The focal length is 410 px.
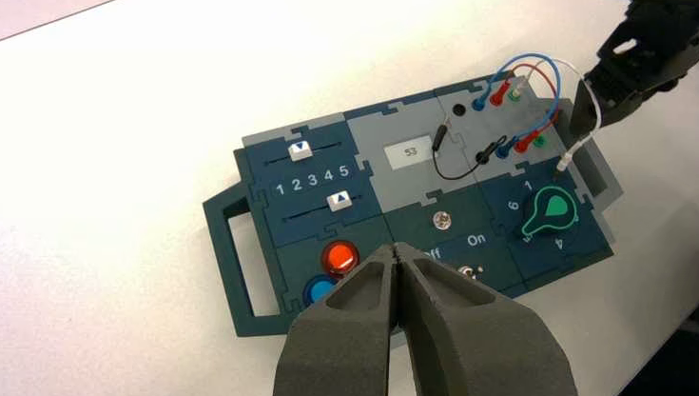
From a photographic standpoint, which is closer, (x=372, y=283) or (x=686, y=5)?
(x=372, y=283)

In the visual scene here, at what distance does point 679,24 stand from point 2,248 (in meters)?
0.63

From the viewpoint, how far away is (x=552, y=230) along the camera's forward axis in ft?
1.23

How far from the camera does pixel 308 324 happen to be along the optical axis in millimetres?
82

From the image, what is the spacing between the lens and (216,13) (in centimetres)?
53.1

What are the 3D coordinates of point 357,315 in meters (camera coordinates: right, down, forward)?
(0.002, 0.024, 0.085)

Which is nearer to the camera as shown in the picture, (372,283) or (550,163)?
(372,283)

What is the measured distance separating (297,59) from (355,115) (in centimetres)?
16.6

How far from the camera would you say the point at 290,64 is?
20.39 inches

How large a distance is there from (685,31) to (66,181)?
0.58 metres

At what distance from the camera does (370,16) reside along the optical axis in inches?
21.91

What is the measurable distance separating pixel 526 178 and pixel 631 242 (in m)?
0.20

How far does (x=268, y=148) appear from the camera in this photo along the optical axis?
38.1cm

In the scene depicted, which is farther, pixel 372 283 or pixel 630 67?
pixel 630 67

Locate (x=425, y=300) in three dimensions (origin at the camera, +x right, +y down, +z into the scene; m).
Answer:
(0.017, 0.023, 0.094)

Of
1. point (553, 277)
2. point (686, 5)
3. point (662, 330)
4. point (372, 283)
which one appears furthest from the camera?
point (662, 330)

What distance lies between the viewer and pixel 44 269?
0.41 m

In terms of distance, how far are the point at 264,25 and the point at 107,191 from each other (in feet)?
0.91

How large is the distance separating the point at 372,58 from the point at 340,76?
0.05 meters

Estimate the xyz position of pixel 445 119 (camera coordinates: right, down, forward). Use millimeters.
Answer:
(97, -80, 412)

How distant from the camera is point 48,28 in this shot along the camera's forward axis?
499mm

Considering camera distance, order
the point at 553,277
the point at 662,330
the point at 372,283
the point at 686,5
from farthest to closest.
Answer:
the point at 662,330, the point at 553,277, the point at 686,5, the point at 372,283

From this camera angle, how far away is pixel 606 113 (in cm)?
35.9
